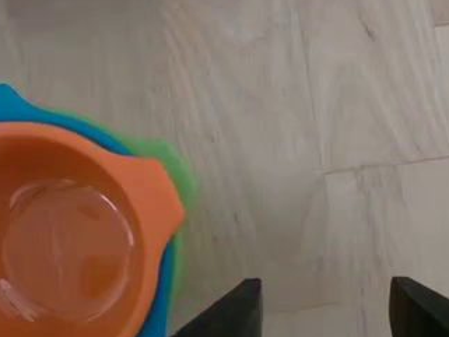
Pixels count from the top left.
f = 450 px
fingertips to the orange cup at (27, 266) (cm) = 8.8
